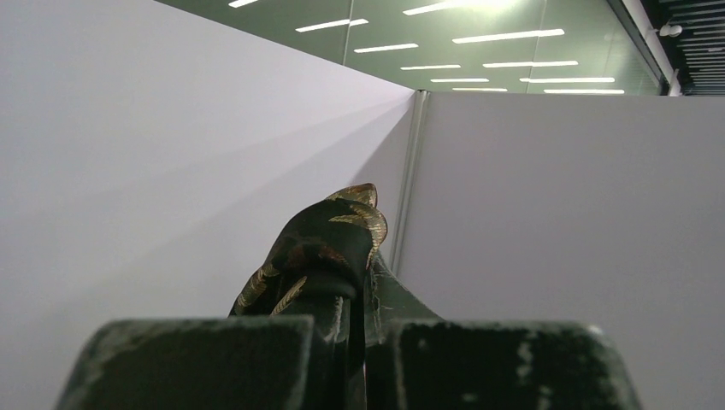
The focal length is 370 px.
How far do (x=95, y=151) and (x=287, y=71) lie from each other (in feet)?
1.172

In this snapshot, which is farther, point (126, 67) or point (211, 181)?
point (211, 181)

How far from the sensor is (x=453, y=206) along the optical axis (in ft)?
3.369

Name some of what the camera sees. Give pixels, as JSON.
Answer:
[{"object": "tie", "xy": [329, 235]}]

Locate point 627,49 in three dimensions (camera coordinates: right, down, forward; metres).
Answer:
(2.101, -1.255, 2.907)

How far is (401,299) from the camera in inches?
3.41

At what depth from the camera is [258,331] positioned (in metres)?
0.034

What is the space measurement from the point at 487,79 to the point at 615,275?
1.590 metres

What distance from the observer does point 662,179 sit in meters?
0.710

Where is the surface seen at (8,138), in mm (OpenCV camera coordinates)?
(-458, -86, 467)

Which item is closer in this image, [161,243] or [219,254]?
[161,243]

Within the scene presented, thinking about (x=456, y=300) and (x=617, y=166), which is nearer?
(x=617, y=166)

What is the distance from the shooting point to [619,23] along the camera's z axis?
2704 mm

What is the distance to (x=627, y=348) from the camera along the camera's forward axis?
75.3 cm

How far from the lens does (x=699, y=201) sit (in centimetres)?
67.3

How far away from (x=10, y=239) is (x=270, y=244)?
16.48 inches

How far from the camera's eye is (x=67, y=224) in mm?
541

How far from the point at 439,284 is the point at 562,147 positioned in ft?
1.623
